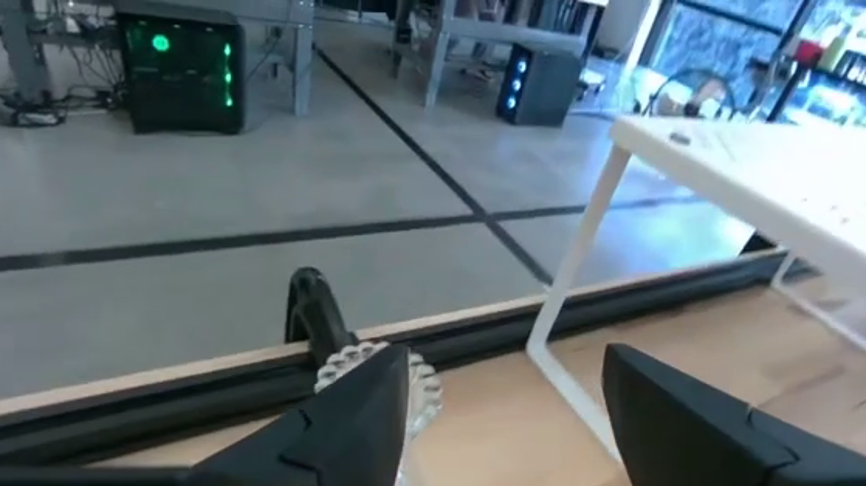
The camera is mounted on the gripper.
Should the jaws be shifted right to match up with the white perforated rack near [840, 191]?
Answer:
yes
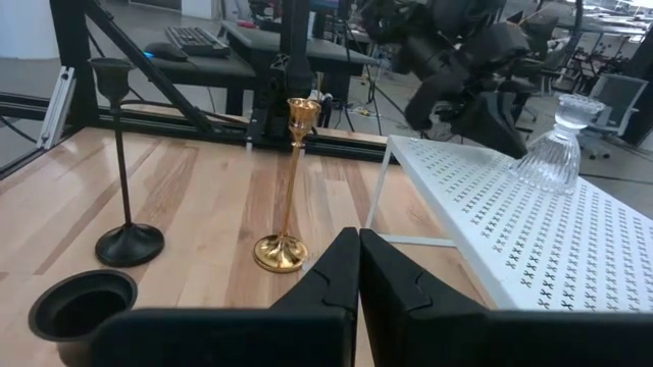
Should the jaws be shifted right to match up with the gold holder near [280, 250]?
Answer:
no
